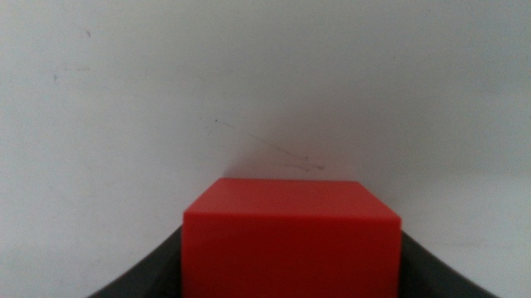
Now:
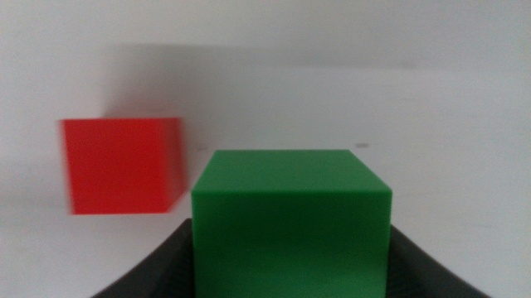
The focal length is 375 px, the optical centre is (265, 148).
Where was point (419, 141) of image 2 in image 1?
out of view
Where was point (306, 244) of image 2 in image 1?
moved
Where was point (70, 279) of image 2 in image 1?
out of view
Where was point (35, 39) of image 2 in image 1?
[64, 49]
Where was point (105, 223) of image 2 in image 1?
out of view
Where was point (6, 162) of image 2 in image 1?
[12, 257]
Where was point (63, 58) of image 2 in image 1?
[111, 81]
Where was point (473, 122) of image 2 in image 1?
out of view
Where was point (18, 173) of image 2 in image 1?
[32, 275]
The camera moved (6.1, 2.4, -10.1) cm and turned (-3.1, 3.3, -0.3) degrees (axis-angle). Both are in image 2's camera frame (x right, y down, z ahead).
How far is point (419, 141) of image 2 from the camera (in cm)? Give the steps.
In image 1: out of view, so can't triangulate
Depth by eye: about 24.4 cm
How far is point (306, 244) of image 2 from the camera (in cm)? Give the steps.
In image 1: it moved, so can't triangulate
Depth by eye: about 10.8 cm
